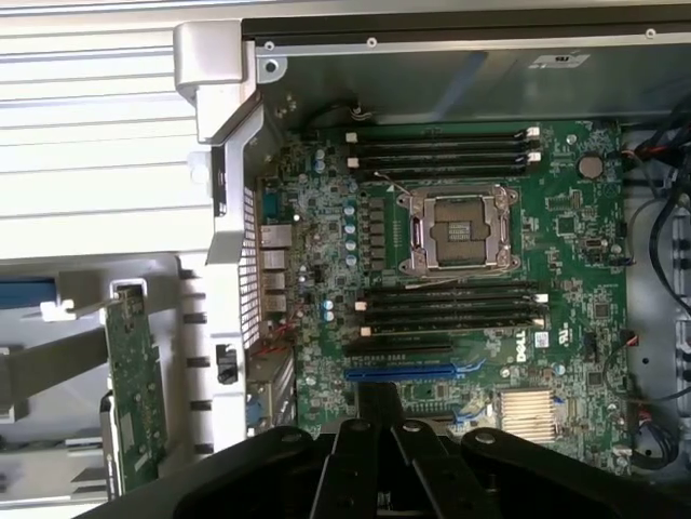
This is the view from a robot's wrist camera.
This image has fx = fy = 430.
Depth of the gpu seen at (134, 382) from the viewer? Report lengths in cm. Number only. 32.0
What's the z-distance of the spot at (340, 357) from the camera? Report lengths in cm. Number only. 35.8
Along the optical axis, what's the offset from the spot at (255, 188) to the spot at (54, 247)? Report lengths in cm. Number only. 5.1
Of the spot at (234, 294) and the spot at (328, 487), which one is farther from the camera? spot at (234, 294)
I want to know how far the spot at (56, 87) is from the camera. Report lengths in cm. Number only. 37.4
Depth estimate for the spot at (525, 262), please. Report lengths in cm. Number only. 35.8
Distance, the spot at (328, 487) to the spot at (255, 188)? Report lengths in cm. Number only. 27.0
